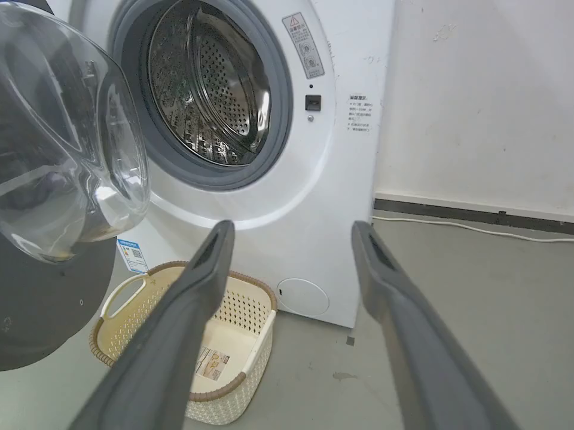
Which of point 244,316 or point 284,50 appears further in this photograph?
point 244,316

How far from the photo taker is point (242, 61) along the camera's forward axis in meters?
0.75

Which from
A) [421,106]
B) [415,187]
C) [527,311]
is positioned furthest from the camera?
[415,187]

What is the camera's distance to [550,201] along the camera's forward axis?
85.1 centimetres

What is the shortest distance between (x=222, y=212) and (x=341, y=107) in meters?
0.31

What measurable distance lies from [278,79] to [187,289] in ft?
1.28

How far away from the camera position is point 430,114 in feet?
2.75

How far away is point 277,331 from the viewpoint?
0.65 m

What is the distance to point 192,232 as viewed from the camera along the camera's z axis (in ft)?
2.02

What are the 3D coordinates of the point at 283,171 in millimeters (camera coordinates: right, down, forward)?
(-7, -73, 489)

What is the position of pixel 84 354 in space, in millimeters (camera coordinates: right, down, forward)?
(-437, 302, 621)

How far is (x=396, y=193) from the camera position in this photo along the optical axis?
39.38 inches

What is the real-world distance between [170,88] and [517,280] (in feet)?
3.10

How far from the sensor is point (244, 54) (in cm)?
73.7

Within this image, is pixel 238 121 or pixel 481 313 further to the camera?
pixel 238 121

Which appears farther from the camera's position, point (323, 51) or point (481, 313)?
point (481, 313)

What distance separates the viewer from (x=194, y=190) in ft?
1.90

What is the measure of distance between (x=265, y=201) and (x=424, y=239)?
60.2 cm

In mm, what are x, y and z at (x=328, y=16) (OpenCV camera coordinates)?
(49, -234, 339)

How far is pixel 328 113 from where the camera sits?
413 mm

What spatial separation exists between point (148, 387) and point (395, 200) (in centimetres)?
103.4

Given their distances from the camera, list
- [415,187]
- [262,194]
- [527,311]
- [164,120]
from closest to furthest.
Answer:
[262,194] < [164,120] < [527,311] < [415,187]

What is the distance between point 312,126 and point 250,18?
0.16 meters
